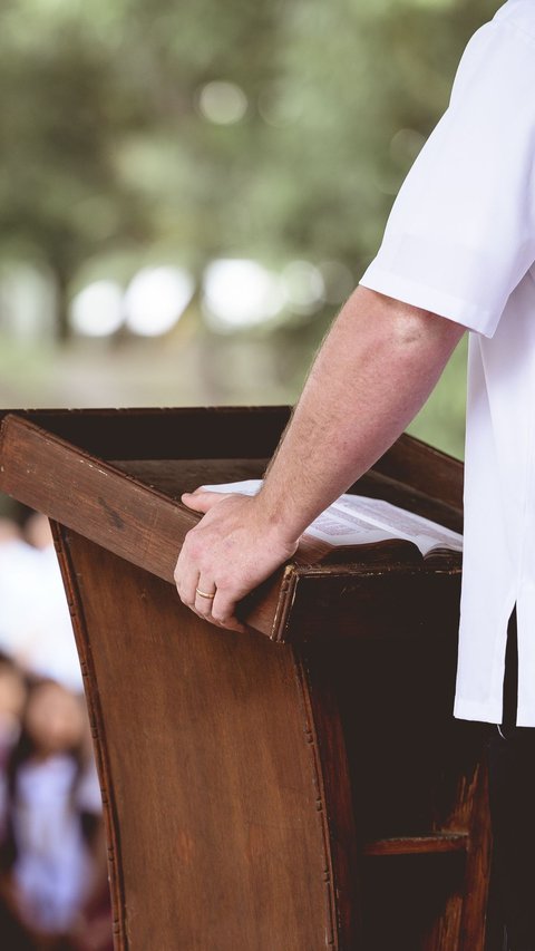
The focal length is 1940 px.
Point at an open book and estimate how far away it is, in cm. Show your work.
Position in the image: (363, 524)
Edge pixels: (203, 486), (461, 542)
Apparent size = √((461 - 203)² + (542 - 486)²) = 264 px
True size ≈ 25.0 cm
Distance from the camera = focal length · true size / apparent size = 1940 · 25.0 / 264 = 183.7 cm
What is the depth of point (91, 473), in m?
1.822
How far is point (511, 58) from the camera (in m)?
1.578
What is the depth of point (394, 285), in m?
1.593
